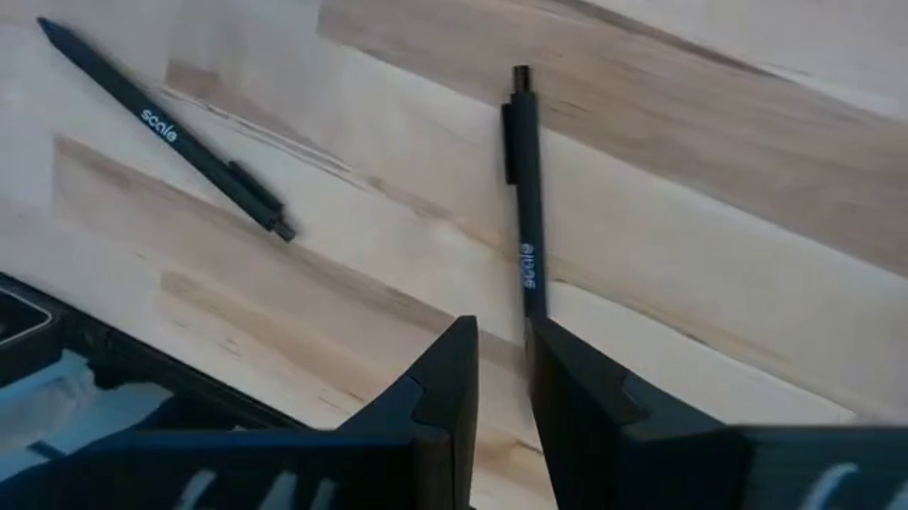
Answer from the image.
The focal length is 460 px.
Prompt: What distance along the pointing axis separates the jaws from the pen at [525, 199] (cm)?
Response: 8.0 cm.

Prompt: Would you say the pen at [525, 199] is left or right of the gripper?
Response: Right.

